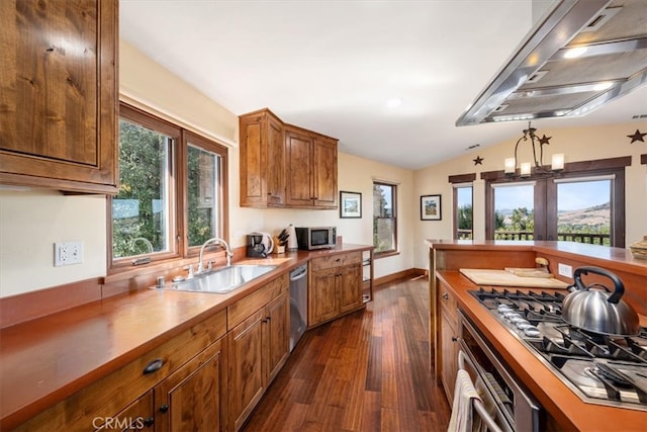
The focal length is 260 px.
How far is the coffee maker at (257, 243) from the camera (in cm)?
289.3
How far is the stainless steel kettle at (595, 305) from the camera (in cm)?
88.4
